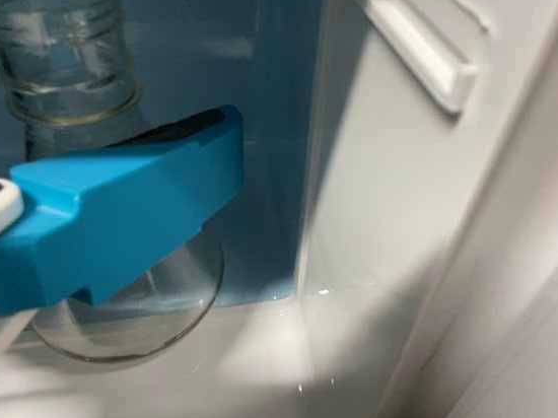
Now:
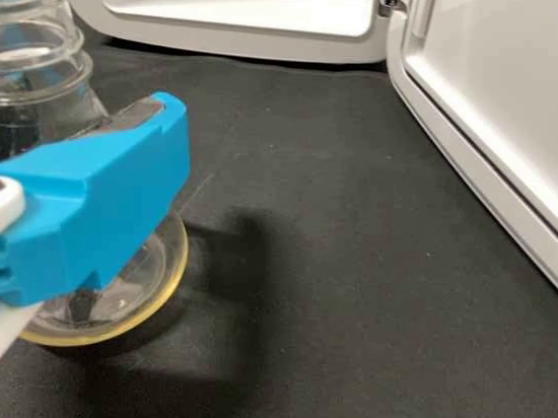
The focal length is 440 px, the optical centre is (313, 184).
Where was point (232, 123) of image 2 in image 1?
out of view
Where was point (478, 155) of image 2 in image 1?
out of view
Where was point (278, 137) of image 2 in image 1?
out of view
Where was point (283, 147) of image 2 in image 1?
out of view
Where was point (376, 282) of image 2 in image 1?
out of view
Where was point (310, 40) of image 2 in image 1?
out of view
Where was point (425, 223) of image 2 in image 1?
out of view
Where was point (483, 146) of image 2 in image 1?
out of view
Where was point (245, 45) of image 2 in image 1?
out of view
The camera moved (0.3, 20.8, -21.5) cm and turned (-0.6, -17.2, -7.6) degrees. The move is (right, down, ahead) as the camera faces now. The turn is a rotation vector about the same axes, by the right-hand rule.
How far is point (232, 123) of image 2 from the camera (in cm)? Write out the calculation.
In image 1: out of view, so can't triangulate
Depth by eye ≈ 30.6 cm
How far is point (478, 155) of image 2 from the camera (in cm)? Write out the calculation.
In image 1: out of view, so can't triangulate
Depth by eye ≈ 25.0 cm
